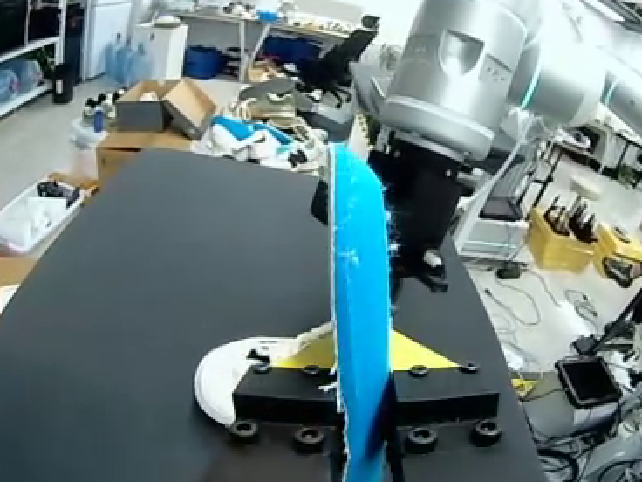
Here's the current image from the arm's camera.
Pixel (594, 283) to pixel (231, 16), how far? Measure in feet. Use a full sentence. A straight line from pixel (594, 283) to pixel (231, 16) would be 14.8 ft long.
How far is pixel (506, 339) from pixel (569, 236)? Measure in feet. Use a full sentence. Pixel (506, 339) and pixel (569, 236) are 3.2 ft apart.
Range to pixel (494, 271)? Measure in feet. Use a full sentence. From the viewpoint of this photo, pixel (494, 271) is 6.4 ft away.
Order pixel (506, 339) and pixel (203, 13) by distance to the camera: which is closest? Use a full sentence. Checking pixel (506, 339) against pixel (203, 13), the one with less depth is pixel (506, 339).
Tell me the distance from the viewpoint to pixel (569, 236). Measure in feet. Use a full sentence. The distance between the lens and pixel (569, 236) is 6.5 ft.
Estimate depth: pixel (231, 16). Measure in feet. Use a full sentence. The distance between the lens and pixel (231, 16) is 12.1 ft.
What depth does the camera see pixel (594, 283) at? Measure in feet. Use a full sentence. Seen from the camera, pixel (594, 283) lies at a depth of 6.8 ft.
Let me check the distance from pixel (250, 428) to pixel (203, 13). Measure in feet. Use a full sentence. Pixel (250, 428) and pixel (203, 13) sit about 15.3 ft from each other.
